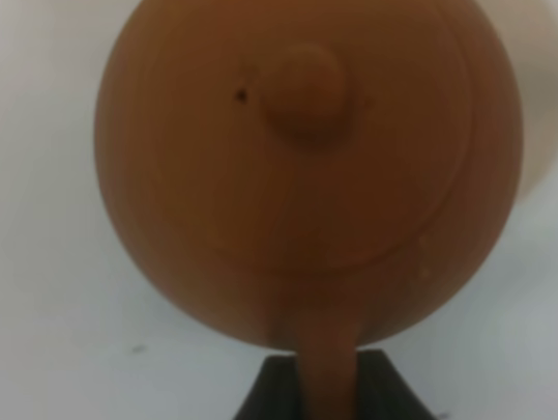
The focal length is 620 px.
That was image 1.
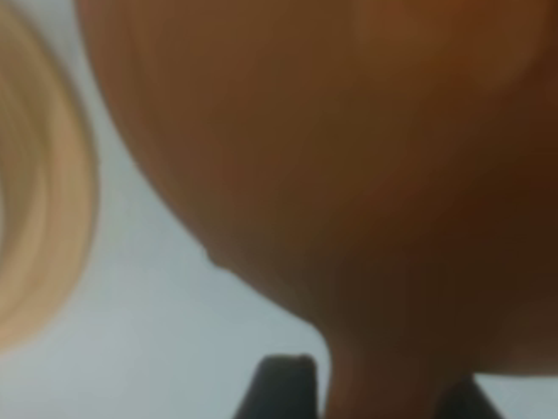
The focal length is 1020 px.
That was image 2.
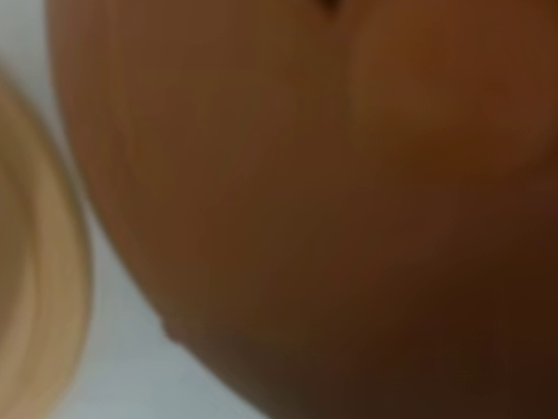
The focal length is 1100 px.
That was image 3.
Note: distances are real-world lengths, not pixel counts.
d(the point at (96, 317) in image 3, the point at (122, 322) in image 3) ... 4 mm
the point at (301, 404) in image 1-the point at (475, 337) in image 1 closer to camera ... The point at (301, 404) in image 1
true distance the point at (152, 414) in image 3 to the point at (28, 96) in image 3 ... 49 mm
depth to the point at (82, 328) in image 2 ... 176 mm
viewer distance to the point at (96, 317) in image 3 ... 159 mm
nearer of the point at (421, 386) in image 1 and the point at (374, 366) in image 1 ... The point at (374, 366) in image 1
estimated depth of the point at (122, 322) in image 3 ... 158 mm
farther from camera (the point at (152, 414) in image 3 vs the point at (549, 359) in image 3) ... The point at (152, 414) in image 3
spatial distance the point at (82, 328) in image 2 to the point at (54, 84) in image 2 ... 44 mm
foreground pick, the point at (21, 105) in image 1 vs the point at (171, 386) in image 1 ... The point at (21, 105) in image 1
